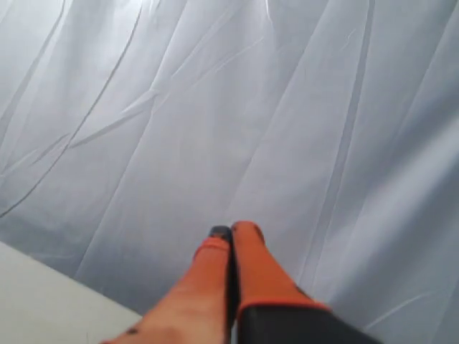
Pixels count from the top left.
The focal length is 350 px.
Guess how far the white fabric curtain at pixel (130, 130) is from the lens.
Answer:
~804 mm.
